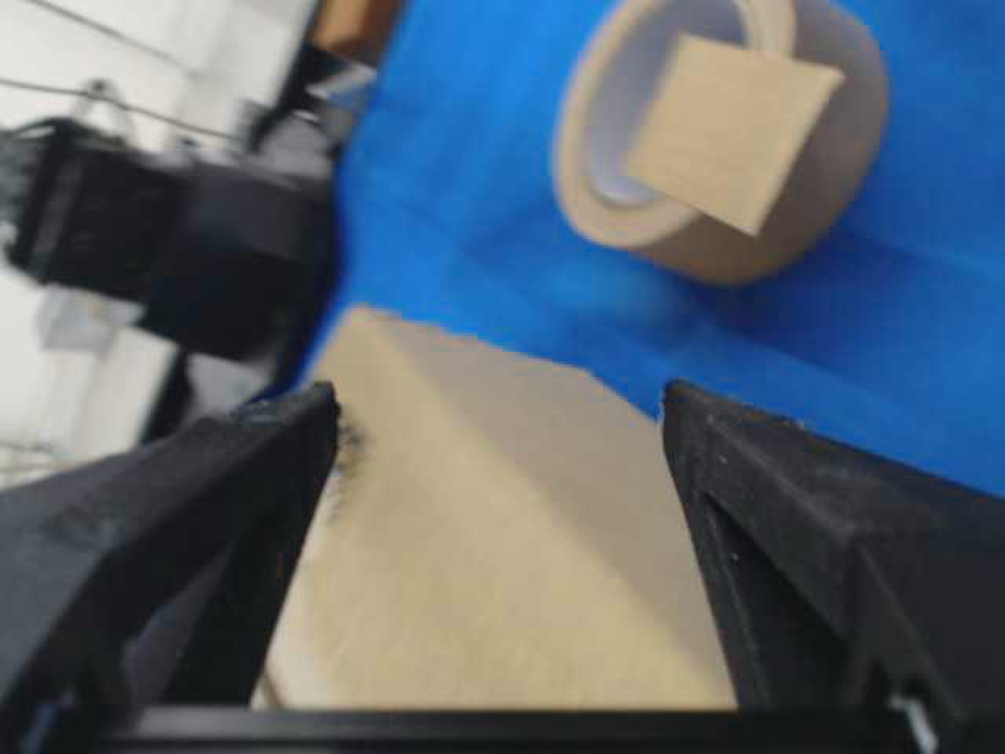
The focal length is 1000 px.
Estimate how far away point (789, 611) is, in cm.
11.7
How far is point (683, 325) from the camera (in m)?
0.363
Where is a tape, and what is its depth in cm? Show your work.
Position in the image: (616, 211)
Edge pixels: (555, 142), (880, 142)
Span in pixels = 880 - 555 = 325 px
True span ~ 11.6 cm
Distance from the camera = focal length * true span / span in pixels = 1000 * 11.6 / 325 = 35.7 cm
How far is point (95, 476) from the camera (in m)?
0.097
